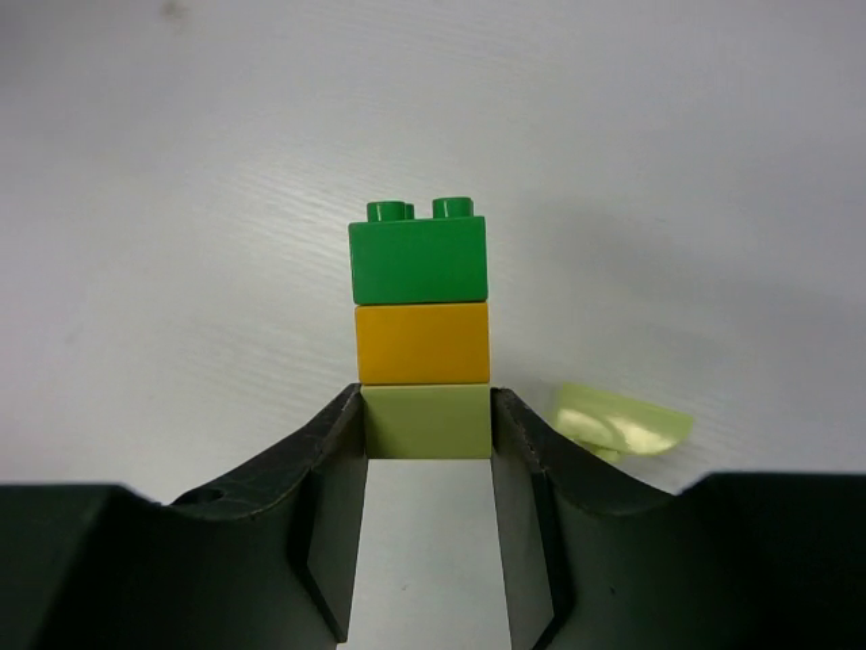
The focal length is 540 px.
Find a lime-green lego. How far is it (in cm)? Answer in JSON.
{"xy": [435, 423], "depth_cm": 13.0}
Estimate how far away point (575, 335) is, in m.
0.222
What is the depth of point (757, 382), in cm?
21.0
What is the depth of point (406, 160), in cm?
24.4
